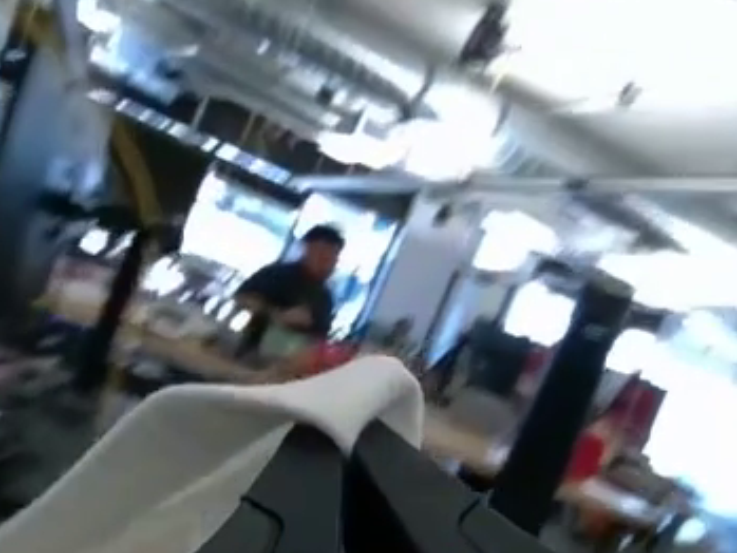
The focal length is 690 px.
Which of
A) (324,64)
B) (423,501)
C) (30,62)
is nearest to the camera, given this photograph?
(423,501)

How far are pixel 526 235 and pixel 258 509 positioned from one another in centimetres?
514.3

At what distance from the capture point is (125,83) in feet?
16.917

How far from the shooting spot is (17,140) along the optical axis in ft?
2.619

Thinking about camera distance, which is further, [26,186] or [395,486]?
[26,186]

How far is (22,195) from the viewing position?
0.870 meters

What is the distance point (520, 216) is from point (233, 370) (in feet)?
11.343

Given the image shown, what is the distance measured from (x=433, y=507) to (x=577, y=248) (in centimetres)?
515.7

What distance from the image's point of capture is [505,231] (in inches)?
200.87

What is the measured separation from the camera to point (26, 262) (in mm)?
972

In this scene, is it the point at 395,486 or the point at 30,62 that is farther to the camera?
the point at 30,62

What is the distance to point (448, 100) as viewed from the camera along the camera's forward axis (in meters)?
4.873

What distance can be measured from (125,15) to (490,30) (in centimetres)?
277.5

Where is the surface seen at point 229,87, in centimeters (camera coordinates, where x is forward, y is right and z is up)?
(524.1, -108.3, 144.8)

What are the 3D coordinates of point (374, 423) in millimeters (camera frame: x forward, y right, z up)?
(97, 1, -21)

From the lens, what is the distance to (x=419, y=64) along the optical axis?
15.784 feet

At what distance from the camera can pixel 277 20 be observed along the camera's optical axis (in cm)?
492.7

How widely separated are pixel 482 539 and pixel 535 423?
1.587 metres

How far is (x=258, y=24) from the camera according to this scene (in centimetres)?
491.9

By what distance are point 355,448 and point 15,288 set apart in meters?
1.012

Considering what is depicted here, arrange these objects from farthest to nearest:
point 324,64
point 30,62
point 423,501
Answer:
1. point 324,64
2. point 30,62
3. point 423,501

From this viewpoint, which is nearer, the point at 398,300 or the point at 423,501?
the point at 423,501

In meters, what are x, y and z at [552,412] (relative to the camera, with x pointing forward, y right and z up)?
(1.574, 0.401, -0.305)
